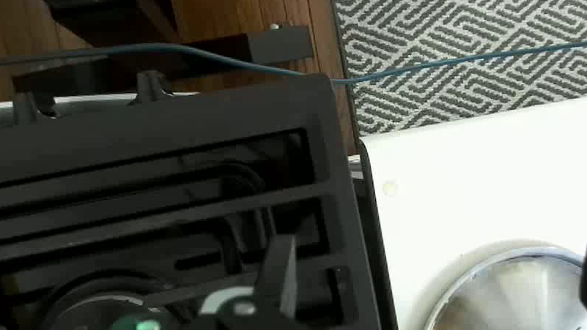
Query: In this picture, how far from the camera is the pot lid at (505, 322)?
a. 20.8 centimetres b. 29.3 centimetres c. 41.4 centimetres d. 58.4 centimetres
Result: c.
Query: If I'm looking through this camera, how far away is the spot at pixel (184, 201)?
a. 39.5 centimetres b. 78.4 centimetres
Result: a.
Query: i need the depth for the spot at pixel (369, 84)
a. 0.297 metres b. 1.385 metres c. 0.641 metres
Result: b.
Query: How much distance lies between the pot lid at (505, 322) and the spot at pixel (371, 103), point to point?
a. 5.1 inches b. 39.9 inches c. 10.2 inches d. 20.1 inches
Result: b.
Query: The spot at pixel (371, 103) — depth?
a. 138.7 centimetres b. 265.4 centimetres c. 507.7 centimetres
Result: a.
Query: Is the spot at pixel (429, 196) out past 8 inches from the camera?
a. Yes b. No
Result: a.
